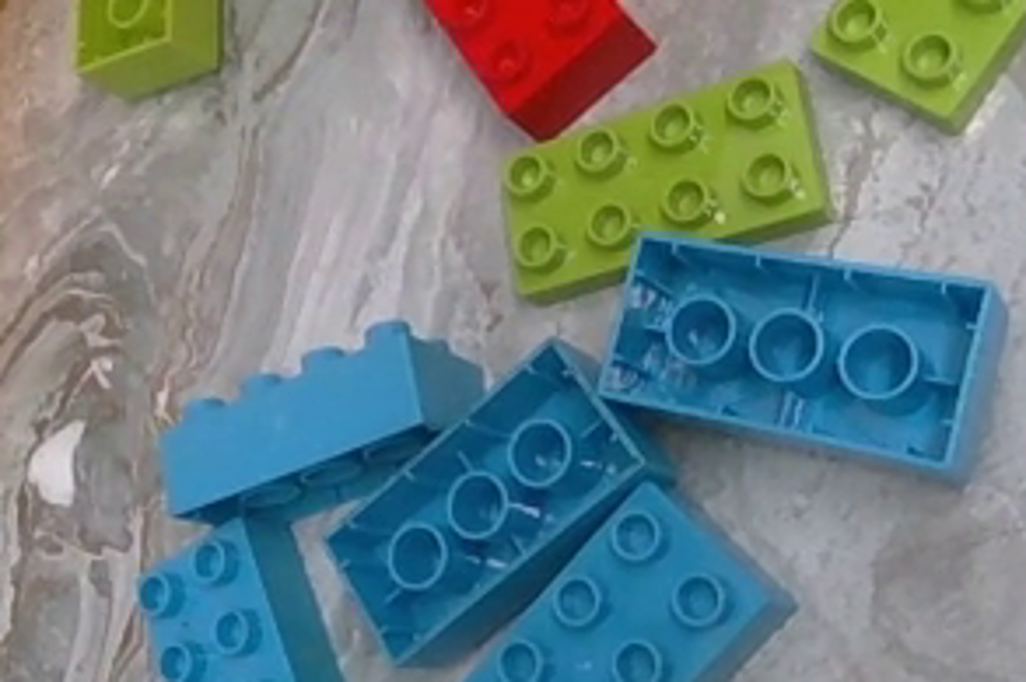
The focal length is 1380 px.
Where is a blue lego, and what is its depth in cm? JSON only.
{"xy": [863, 361], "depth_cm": 23.6}
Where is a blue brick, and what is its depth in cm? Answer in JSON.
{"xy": [660, 610], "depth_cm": 24.2}
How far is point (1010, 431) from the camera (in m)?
0.24
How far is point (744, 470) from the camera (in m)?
0.26
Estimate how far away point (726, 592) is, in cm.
23.3
